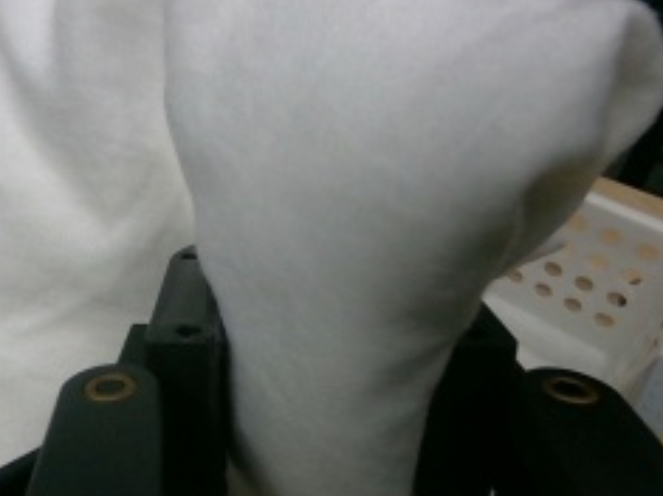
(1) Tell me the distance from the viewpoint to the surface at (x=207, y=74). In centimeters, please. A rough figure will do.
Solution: 7 centimeters
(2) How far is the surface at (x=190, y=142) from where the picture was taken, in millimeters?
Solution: 78 millimeters
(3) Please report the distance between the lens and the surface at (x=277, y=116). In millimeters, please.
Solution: 67 millimeters
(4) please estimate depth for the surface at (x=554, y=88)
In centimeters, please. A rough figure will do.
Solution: 5 centimeters
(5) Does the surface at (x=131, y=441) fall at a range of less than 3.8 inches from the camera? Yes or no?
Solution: yes
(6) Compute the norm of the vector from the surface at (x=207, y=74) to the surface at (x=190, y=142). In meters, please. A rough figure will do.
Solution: 0.01 meters
